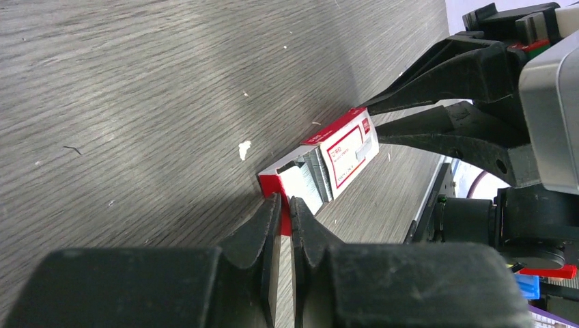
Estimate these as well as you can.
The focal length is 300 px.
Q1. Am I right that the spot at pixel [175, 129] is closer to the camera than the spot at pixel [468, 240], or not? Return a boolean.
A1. true

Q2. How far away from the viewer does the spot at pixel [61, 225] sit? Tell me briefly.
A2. 3.5 in from the camera.

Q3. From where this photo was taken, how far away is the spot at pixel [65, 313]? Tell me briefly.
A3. The depth is 1.2 in.

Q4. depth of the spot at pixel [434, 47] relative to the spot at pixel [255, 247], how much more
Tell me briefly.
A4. It's 4.7 in deeper.

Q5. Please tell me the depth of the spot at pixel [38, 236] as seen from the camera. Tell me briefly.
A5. The camera is 3.3 in from the spot at pixel [38, 236].

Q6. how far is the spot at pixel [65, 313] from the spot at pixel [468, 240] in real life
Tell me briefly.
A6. approx 15.8 in

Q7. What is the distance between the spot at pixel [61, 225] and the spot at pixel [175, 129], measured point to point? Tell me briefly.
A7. roughly 1.9 in

